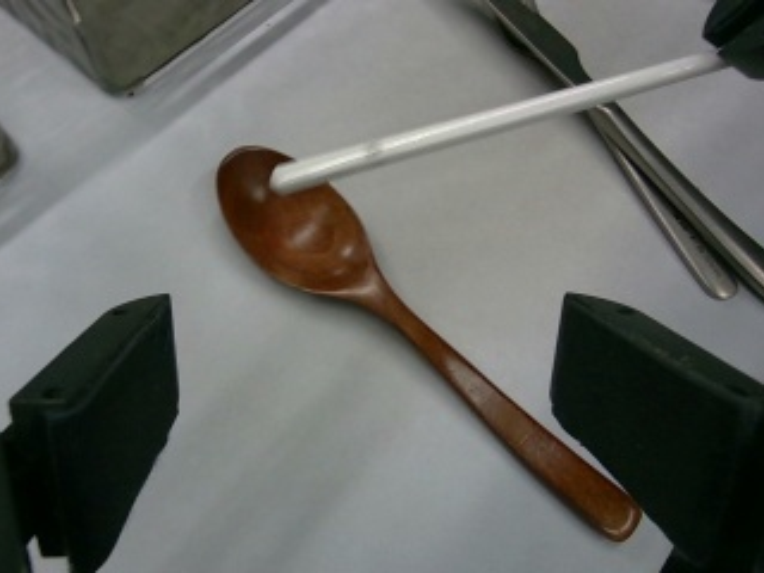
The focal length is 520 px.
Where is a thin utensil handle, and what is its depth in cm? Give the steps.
Position in the image: (605, 507)
Opposite edges: (365, 298), (632, 530)
Span in the image = √((632 − 365)² + (530 − 298)²) = 354 px
True span ≈ 11.2 cm
Depth = focal length × true span ÷ span in the image = 520 × 11.2 ÷ 354 = 16.5 cm
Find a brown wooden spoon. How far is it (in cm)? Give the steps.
Position in the image: (297, 230)
Opposite edges: (226, 157), (604, 535)
Span in the image = √((604 − 226)² + (535 − 157)²) = 535 px
True span ≈ 17.8 cm
Depth = focal length × true span ÷ span in the image = 520 × 17.8 ÷ 535 = 17.3 cm
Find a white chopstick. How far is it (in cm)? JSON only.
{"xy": [586, 96], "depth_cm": 14.7}
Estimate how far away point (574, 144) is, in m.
0.225
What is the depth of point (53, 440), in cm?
6.3
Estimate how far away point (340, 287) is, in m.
0.181
